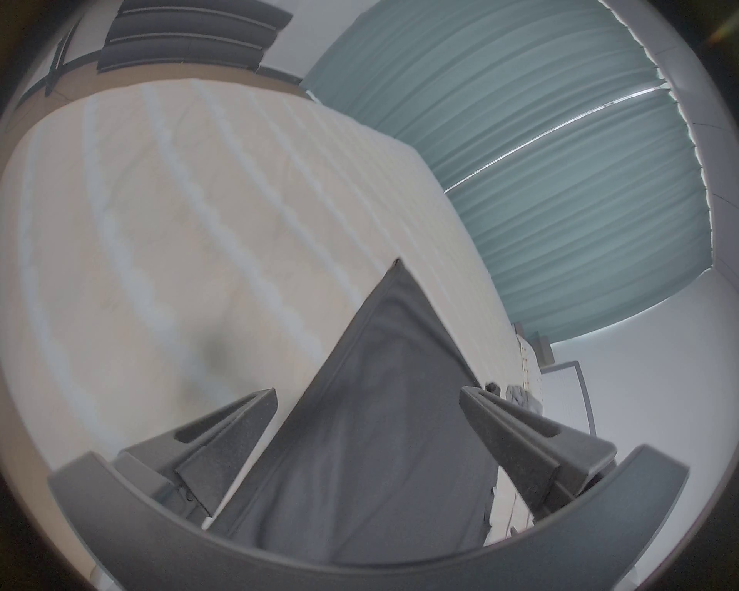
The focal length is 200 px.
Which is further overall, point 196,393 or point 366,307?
point 366,307

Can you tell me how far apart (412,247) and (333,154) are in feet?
0.74

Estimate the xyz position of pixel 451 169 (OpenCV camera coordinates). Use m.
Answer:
(0.594, -0.911, 1.234)

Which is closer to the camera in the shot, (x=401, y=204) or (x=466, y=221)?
(x=401, y=204)

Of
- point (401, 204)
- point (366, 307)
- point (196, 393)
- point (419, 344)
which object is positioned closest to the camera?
point (196, 393)

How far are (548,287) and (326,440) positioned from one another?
1.93 metres

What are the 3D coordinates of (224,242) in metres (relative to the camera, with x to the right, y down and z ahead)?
(-0.115, -0.042, 0.136)

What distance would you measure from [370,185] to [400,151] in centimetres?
50.7

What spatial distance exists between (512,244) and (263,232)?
5.471 ft

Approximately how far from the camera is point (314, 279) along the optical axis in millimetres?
192

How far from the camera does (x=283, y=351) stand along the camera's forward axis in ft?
0.48

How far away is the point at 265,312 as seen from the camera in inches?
5.73

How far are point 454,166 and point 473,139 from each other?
0.24m

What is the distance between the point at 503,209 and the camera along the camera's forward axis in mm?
1200

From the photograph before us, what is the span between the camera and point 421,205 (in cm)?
54.3

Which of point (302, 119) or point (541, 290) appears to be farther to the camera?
point (541, 290)

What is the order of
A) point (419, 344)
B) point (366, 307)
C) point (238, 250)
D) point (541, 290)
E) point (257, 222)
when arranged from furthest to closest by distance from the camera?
point (541, 290), point (419, 344), point (366, 307), point (257, 222), point (238, 250)

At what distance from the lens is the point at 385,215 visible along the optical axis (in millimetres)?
353

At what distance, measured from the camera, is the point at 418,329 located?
11.32 inches

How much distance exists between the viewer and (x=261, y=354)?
0.13 m

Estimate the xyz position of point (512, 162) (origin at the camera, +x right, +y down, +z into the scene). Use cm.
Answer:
(97.4, -90.1, 101.4)

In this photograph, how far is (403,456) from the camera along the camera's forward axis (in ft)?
0.61

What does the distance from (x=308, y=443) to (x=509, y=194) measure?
5.432ft
